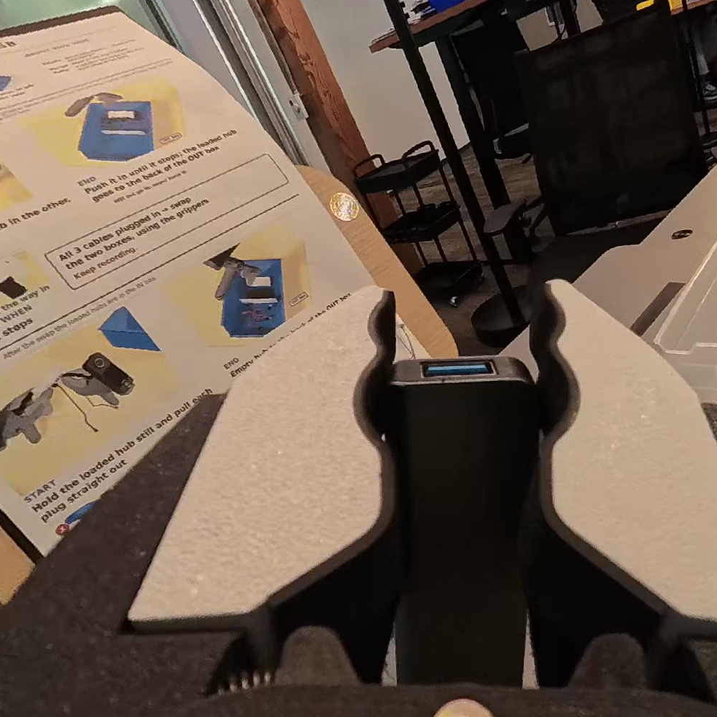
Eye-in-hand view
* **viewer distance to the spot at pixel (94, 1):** 4014 mm
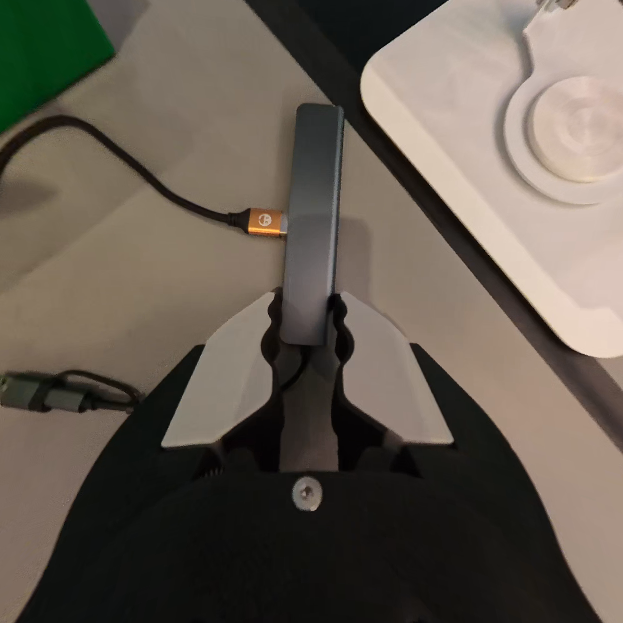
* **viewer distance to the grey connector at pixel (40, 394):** 135 mm
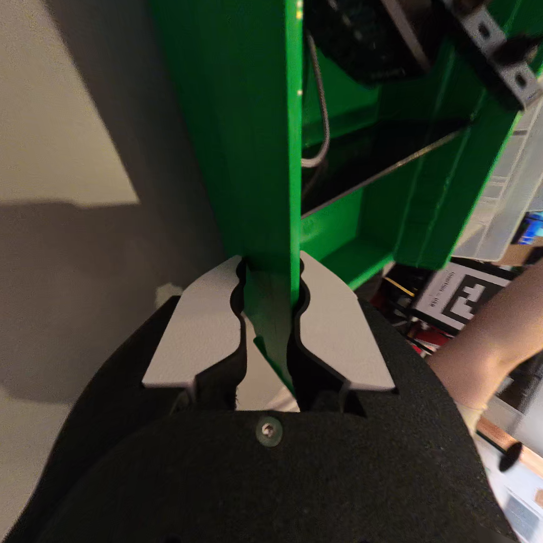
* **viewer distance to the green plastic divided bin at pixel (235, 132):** 85 mm
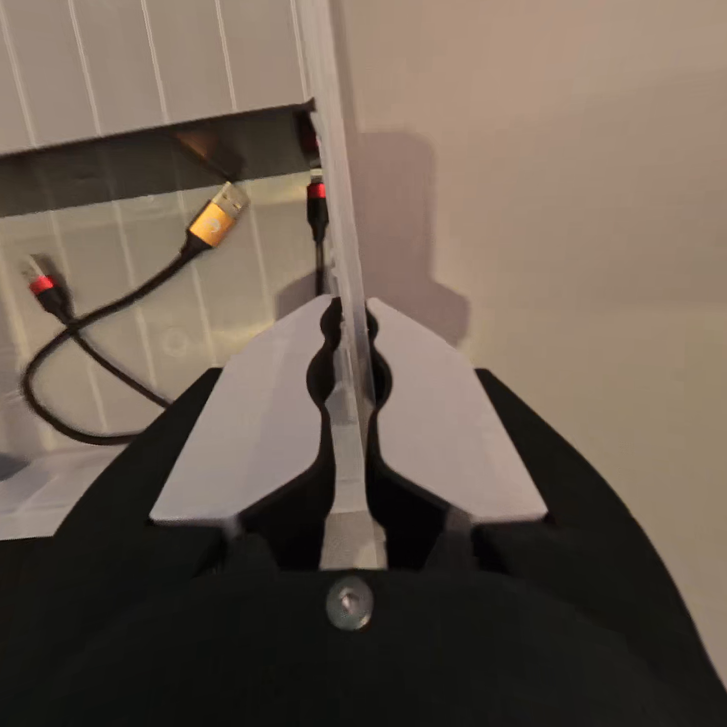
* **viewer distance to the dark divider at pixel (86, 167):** 145 mm
